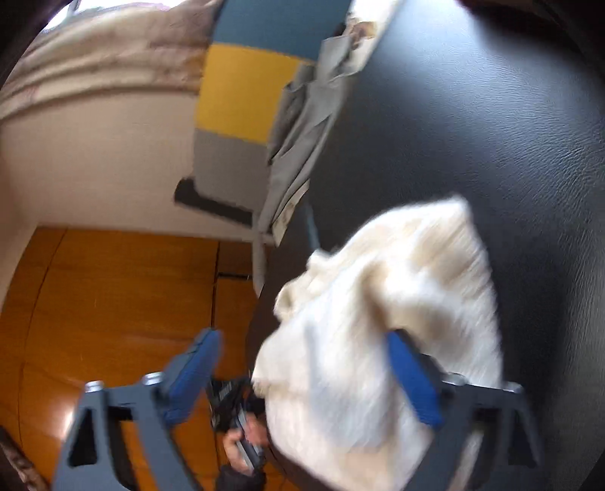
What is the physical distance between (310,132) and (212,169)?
0.548 m

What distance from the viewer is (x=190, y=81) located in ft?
2.218

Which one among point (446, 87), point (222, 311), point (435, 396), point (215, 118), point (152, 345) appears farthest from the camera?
point (222, 311)

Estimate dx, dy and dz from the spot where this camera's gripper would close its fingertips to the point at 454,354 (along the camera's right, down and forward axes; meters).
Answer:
(0.094, 0.023, -0.016)

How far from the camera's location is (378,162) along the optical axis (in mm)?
213

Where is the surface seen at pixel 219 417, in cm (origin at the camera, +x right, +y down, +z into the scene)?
(-16.1, 30.6, 35.1)

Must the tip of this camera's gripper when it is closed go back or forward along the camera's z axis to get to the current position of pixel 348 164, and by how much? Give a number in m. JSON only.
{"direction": "forward", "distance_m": 0.144}

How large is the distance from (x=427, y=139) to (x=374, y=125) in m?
0.090

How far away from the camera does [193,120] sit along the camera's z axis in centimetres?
90.6

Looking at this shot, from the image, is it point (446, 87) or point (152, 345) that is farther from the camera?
point (152, 345)

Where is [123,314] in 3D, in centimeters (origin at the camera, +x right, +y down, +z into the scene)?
(-101.0, 30.6, 99.3)

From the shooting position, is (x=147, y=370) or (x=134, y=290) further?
(x=134, y=290)

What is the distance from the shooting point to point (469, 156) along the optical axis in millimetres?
113

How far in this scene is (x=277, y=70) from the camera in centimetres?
57.5

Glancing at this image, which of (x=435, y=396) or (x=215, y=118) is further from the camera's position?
(x=215, y=118)

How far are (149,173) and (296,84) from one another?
3.194 feet

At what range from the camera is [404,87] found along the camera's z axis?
167 millimetres

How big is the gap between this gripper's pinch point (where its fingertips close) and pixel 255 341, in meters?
0.696

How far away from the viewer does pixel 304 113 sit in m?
0.606

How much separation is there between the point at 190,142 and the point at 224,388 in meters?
1.139

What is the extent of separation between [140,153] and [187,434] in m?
1.485

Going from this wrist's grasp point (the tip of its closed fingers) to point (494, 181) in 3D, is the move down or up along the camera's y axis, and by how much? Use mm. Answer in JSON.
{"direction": "up", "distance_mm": 84}

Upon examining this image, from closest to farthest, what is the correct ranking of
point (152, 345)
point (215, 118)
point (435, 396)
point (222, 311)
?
1. point (435, 396)
2. point (215, 118)
3. point (152, 345)
4. point (222, 311)

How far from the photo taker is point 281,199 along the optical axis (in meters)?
0.784

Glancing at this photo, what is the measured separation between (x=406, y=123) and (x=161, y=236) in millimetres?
1605

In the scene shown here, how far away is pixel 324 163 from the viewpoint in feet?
1.126

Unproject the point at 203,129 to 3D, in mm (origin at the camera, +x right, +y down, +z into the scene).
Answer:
(-401, -533, 777)
